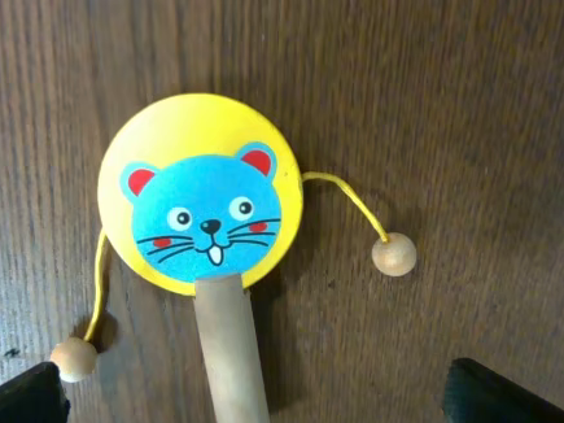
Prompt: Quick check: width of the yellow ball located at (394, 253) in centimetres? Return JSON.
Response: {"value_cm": 1.2}

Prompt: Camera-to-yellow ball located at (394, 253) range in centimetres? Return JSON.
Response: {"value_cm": 11.3}

